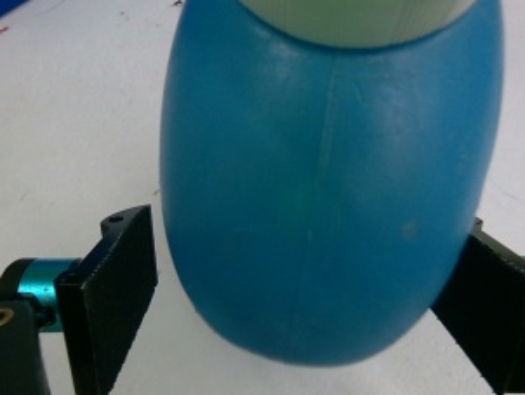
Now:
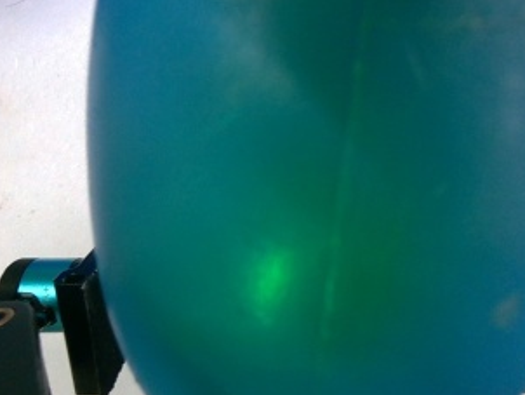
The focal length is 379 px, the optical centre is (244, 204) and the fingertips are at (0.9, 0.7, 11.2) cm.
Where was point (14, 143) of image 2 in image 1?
[37, 140]
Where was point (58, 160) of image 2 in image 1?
[77, 158]
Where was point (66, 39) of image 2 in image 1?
[88, 47]
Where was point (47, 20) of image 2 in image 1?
[71, 29]
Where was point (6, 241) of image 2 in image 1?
[27, 229]
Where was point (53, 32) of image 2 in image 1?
[76, 40]
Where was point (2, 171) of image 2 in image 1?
[25, 165]
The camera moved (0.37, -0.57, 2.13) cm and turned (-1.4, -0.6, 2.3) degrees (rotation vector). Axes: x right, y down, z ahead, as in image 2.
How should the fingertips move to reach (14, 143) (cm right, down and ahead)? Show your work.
Same point in image 1: (37, 140)
Lens distortion: small
With the camera's turn undone = (37, 140) rotated by (1.4, 0.6, -2.3) degrees = (39, 139)
Parallax in x = 39 - 14 = 25 px
Pixels from centre = 39 - 244 = -205 px
Depth = (focal length * move right - pixels from centre * move ahead) / parallax = (379 * 0.37 - (-205) * 2.13) / 25 = (140.23 - (-436.65)) / 25 = 576.88 / 25 = 23.1 cm
Right of the camera = (x - centre x) * depth / focal length = (14 - 244) * 23.1 / 379 = -14.0 cm
Down from the camera = (y - centre y) * depth / focal length = (143 - 204) * 23.1 / 379 = -3.7 cm
From the fingertips = (right, down, depth) - fingertips = (-14.0, -3.7, 23.1) - (0.9, 0.7, 11.2) = (-14.9, -4.4, 11.9) cm
Would closing now pinch that exact spot? no
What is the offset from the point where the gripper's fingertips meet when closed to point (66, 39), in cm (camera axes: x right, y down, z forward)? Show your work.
Same point in image 1: (88, 47)
Lens distortion: small
With the camera's turn undone = (88, 47) rotated by (1.4, 0.6, -2.3) degrees = (85, 43)
Parallax in x = 85 - 66 = 19 px
Pixels from centre = 85 - 244 = -159 px
Depth = (focal length * move right - pixels from centre * move ahead) / parallax = (379 * 0.37 - (-159) * 2.13) / 19 = (140.23 - (-338.67)) / 19 = 478.9 / 19 = 25.2 cm
Right of the camera = (x - centre x) * depth / focal length = (66 - 244) * 25.2 / 379 = -11.8 cm
Down from the camera = (y - centre y) * depth / focal length = (39 - 204) * 25.2 / 379 = -11.0 cm
From the fingertips = (right, down, depth) - fingertips = (-11.8, -11.0, 25.2) - (0.9, 0.7, 11.2) = (-12.7, -11.7, 14.0) cm
Would closing now pinch that exact spot? no
